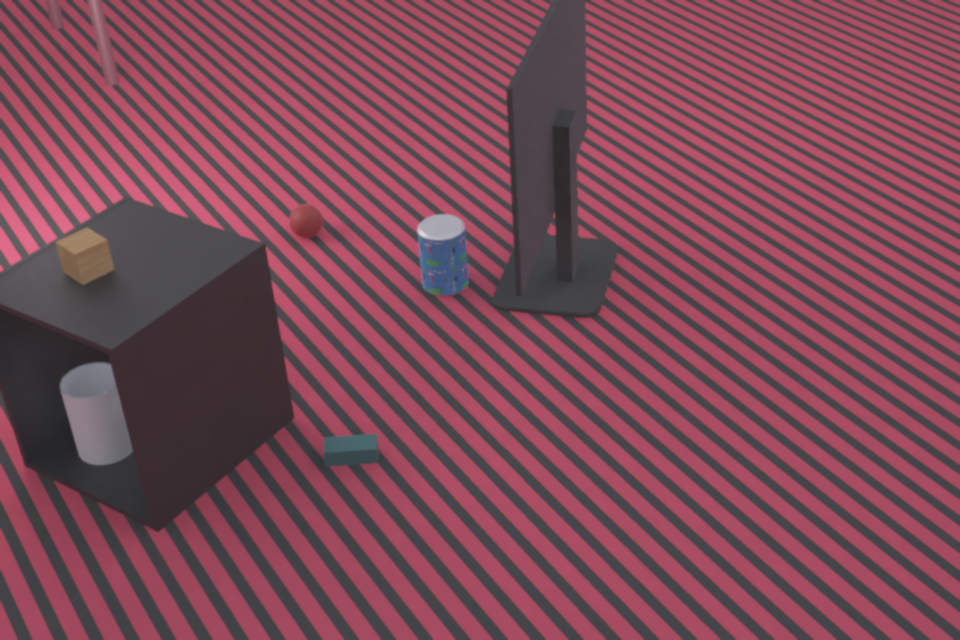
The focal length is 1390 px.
The longest visible dimension of the can at column 443, row 255 is 0.4 feet.
The true width of the block at column 85, row 256 is 0.2 feet.
The can at column 443, row 255 measures 0.2 feet across.
